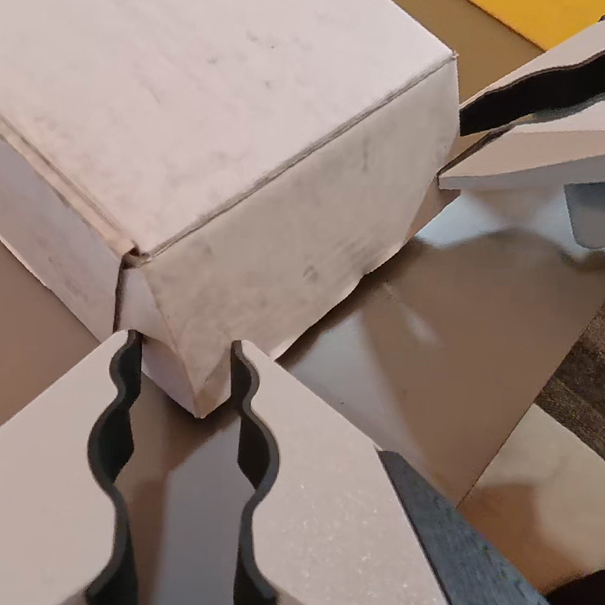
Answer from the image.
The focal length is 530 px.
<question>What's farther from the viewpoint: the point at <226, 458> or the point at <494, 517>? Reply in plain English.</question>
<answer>Out of the point at <226, 458> and the point at <494, 517>, the one further from the camera is the point at <494, 517>.</answer>
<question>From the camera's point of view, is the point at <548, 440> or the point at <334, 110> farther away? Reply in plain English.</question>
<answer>Comparing the point at <548, 440> and the point at <334, 110>, the more distant object is the point at <548, 440>.</answer>
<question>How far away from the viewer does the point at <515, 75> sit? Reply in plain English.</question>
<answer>The depth of the point at <515, 75> is 232 mm.</answer>
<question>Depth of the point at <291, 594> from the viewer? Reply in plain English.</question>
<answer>By my estimate, the point at <291, 594> is 65 mm from the camera.</answer>
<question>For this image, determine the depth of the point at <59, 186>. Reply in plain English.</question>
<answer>The point at <59, 186> appears at a camera distance of 128 mm.</answer>
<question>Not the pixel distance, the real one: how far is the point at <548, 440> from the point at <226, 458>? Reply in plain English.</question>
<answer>The distance of the point at <548, 440> from the point at <226, 458> is about 238 mm.</answer>
